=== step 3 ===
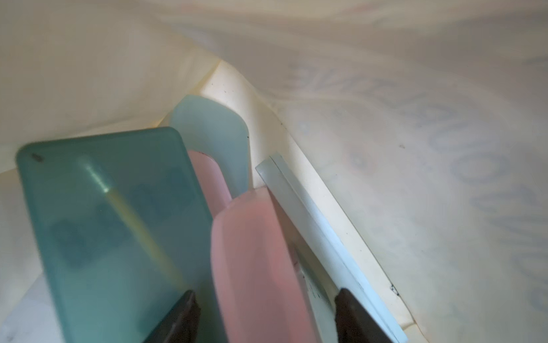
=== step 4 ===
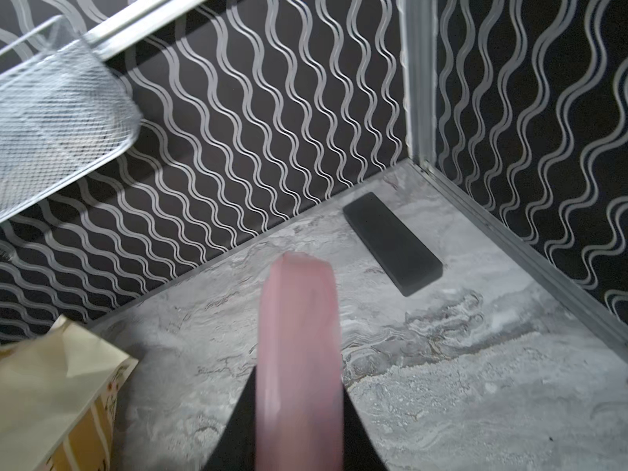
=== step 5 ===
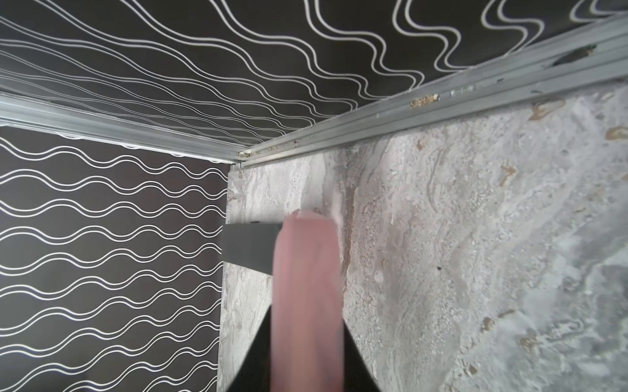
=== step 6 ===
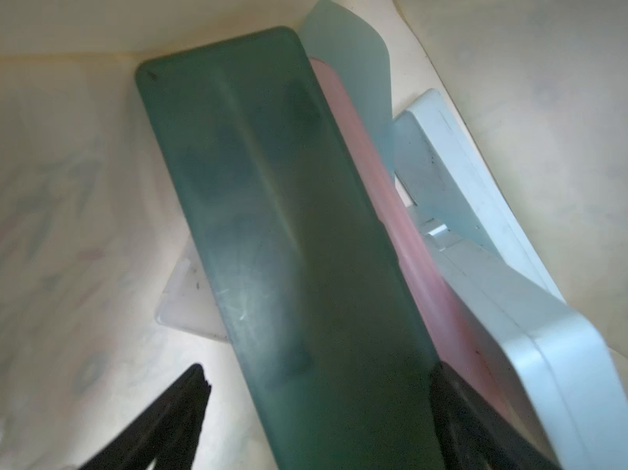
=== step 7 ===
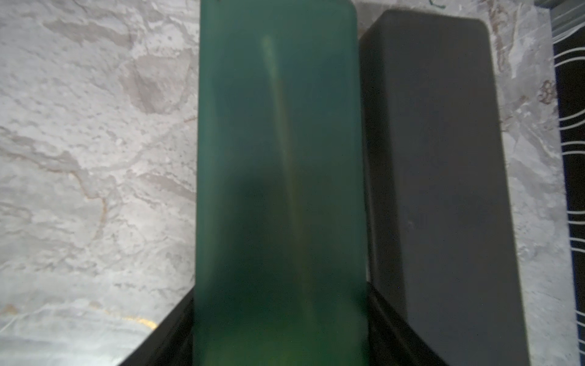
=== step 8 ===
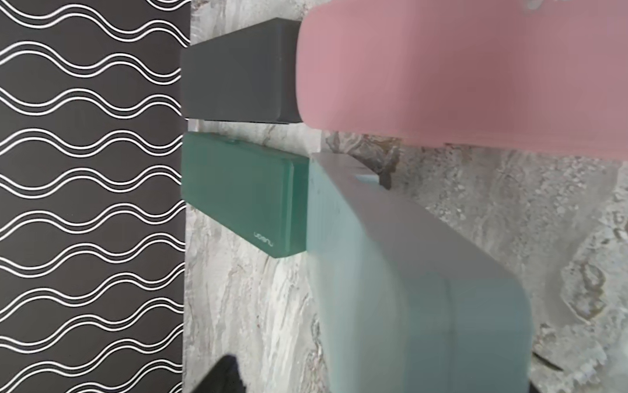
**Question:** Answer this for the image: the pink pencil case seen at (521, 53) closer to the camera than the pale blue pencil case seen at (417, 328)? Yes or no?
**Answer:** No.

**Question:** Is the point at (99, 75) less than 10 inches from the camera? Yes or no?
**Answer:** No.

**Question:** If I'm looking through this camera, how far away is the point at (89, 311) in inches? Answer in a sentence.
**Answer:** The point at (89, 311) sits about 20.6 inches away.

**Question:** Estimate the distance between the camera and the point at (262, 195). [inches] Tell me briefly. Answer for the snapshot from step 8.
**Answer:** Roughly 11.9 inches from the viewpoint.

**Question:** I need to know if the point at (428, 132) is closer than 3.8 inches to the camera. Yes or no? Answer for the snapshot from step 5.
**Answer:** No.

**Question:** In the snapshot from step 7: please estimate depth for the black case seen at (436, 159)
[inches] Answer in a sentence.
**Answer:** It's roughly 3.9 inches from the lens.

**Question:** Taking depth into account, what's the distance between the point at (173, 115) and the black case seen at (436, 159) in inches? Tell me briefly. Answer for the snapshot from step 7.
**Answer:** Looks like 5.1 inches.

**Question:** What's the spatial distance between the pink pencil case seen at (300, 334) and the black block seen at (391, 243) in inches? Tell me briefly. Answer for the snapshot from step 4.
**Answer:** Approximately 15.2 inches.

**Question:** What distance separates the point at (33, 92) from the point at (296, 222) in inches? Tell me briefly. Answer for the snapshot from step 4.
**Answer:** About 16.8 inches apart.

